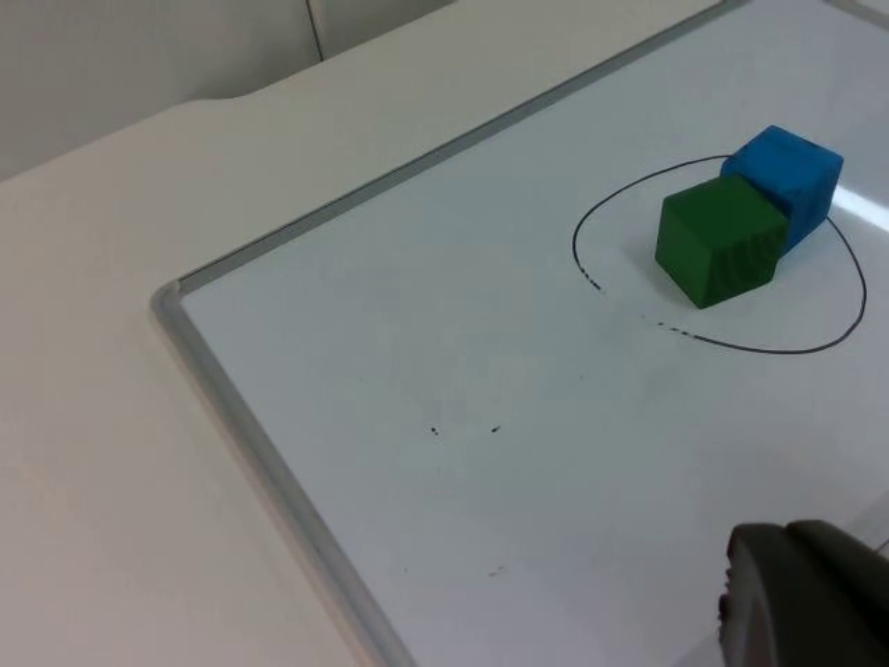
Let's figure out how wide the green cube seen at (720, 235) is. About 75 millimetres
